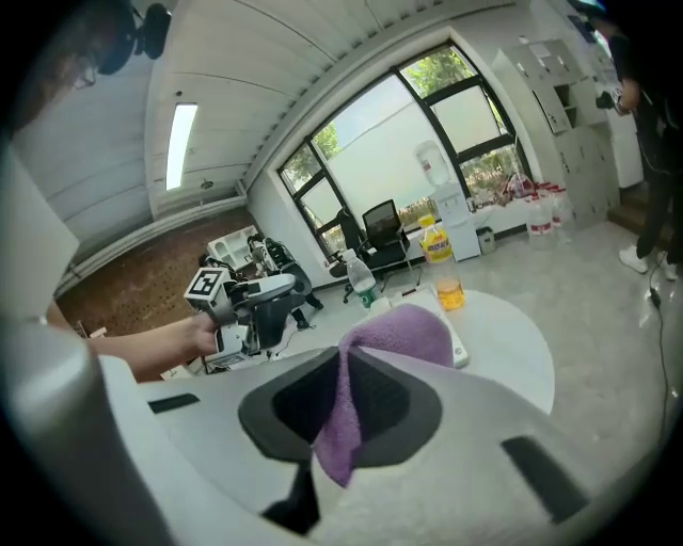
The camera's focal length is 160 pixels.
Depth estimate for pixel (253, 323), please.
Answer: about 0.23 m
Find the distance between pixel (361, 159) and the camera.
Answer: about 2.18 m
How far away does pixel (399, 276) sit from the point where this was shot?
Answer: about 2.12 m
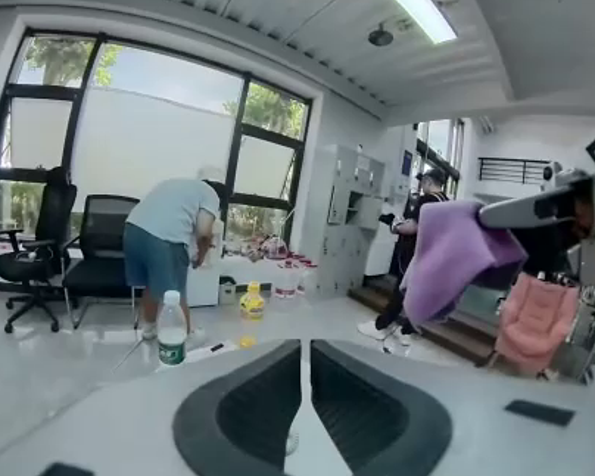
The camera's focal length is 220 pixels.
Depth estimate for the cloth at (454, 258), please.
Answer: about 0.20 m
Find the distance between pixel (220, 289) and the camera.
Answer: about 2.12 m
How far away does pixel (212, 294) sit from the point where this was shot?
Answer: about 2.05 m
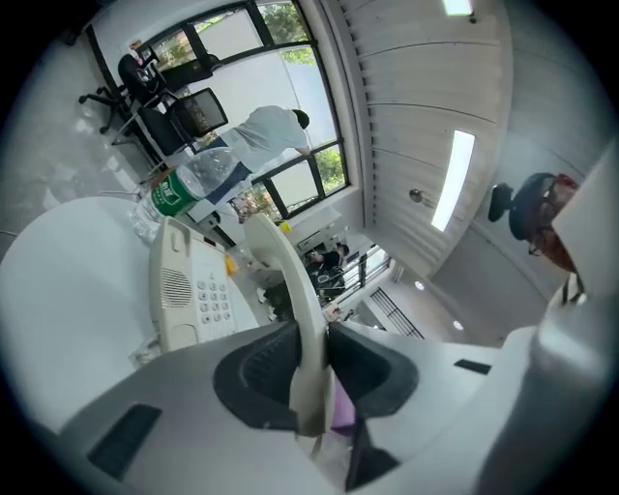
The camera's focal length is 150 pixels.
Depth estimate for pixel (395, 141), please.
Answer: about 1.72 m
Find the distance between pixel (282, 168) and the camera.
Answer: about 2.14 m
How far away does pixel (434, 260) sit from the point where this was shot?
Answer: about 2.29 m
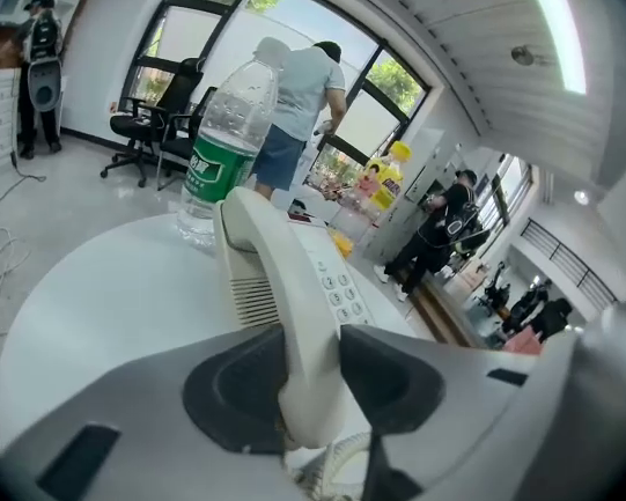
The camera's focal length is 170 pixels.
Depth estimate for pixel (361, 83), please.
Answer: about 1.57 m
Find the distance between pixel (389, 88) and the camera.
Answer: about 1.67 m
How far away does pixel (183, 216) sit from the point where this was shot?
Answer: about 0.17 m
